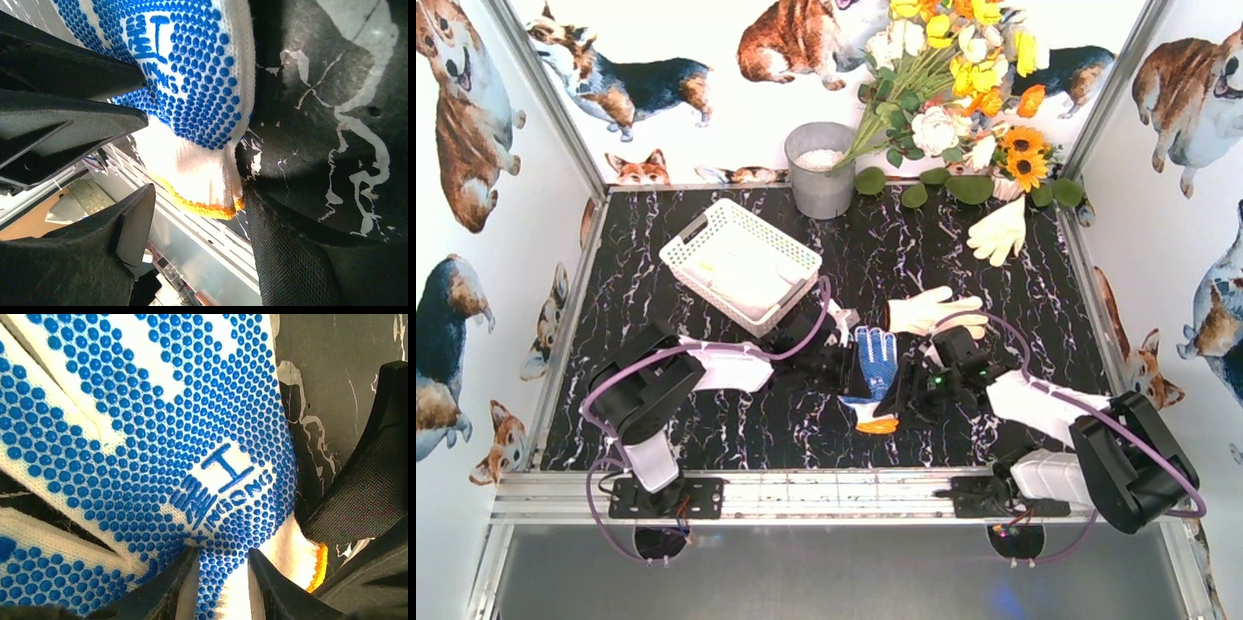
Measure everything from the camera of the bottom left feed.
(1) quick check: the blue glove at (172,437) left or right of the tool tip
[1] left
[2] right
Solution: 1
(2) Looking down the gripper's axis, how far ahead of the tips is the blue glove at (172,437)?
Solution: 1.9 cm
